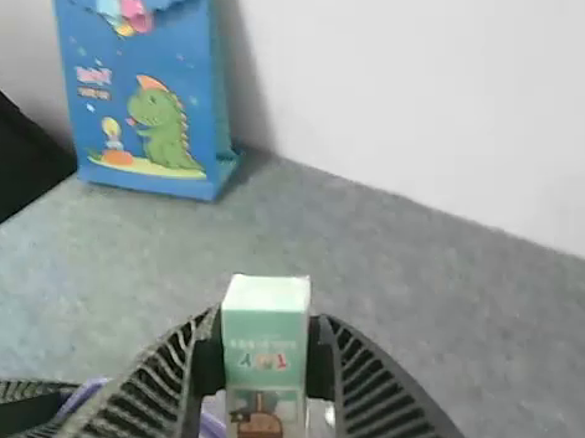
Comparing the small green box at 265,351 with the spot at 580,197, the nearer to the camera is the small green box at 265,351.
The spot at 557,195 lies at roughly 19.7 inches from the camera.
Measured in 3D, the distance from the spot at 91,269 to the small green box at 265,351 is 20.1 inches.
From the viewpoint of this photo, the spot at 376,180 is 24.2 inches away.
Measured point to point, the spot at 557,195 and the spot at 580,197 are 0.8 inches apart.
